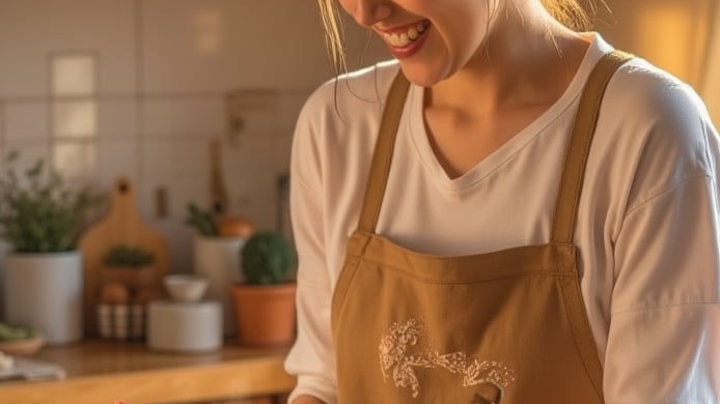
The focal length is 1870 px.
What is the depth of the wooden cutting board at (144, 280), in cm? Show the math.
Opposite edges: (123, 178), (88, 333)
Real size ≈ 31.7 cm
Apparent size = √((123 − 88)² + (333 − 178)²) = 159 px
Depth = focal length × real size / apparent size = 1870 × 31.7 / 159 = 372.8 cm
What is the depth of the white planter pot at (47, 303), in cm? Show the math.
Opposite edges: (50, 253), (50, 345)
Real size ≈ 17.3 cm
Apparent size = 345 − 253 = 92 px
Depth = focal length × real size / apparent size = 1870 × 17.3 / 92 = 351.6 cm
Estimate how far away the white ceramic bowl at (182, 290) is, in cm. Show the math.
Opposite edges: (163, 286), (208, 288)
Real size ≈ 8.5 cm
Apparent size = √((208 − 163)² + (288 − 286)²) = 45 px
Depth = focal length × real size / apparent size = 1870 × 8.5 / 45 = 353.2 cm
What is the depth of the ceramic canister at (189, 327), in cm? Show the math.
Opposite edges: (147, 327), (223, 327)
Real size ≈ 14.1 cm
Apparent size = 223 − 147 = 76 px
Depth = focal length × real size / apparent size = 1870 × 14.1 / 76 = 346.9 cm
